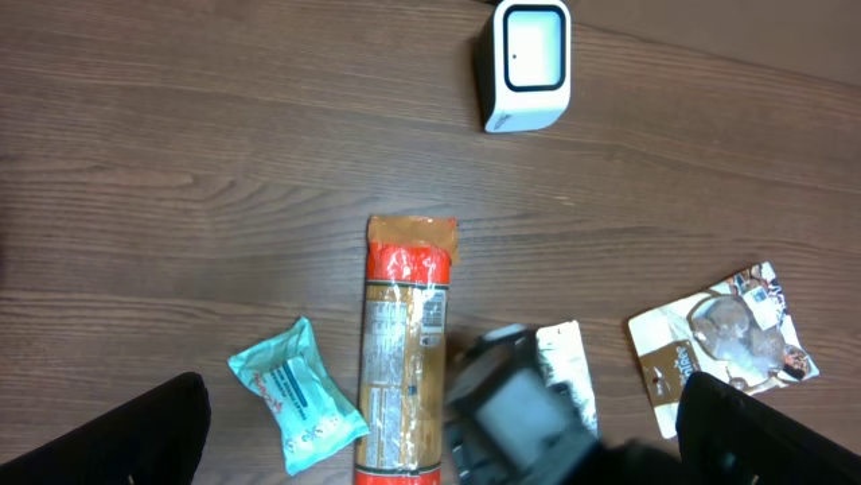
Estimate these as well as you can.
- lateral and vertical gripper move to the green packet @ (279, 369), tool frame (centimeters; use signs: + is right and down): (-14.3, 21.1)
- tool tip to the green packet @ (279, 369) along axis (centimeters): 24.1
